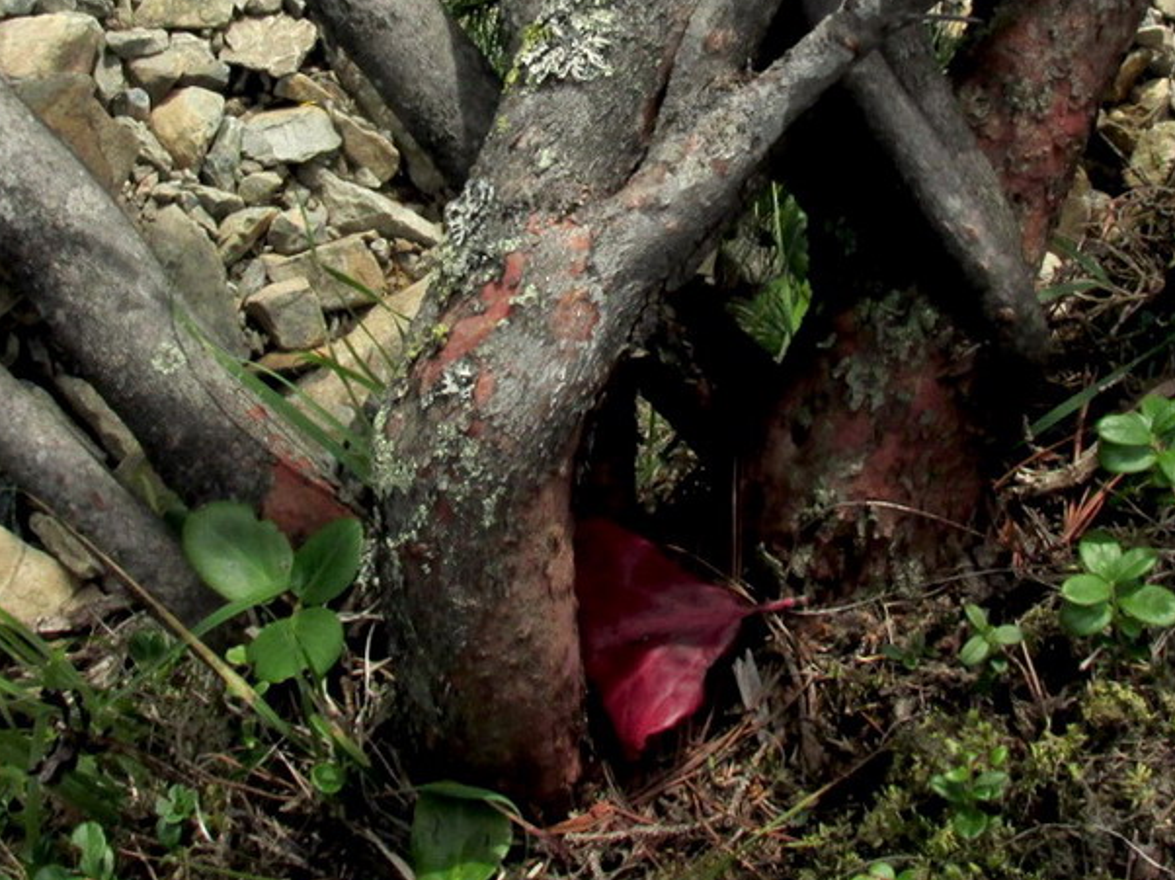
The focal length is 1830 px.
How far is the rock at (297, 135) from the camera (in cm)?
313.9
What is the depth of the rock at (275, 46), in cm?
325.8
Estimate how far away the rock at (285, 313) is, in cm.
287.9
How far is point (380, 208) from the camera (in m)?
3.078
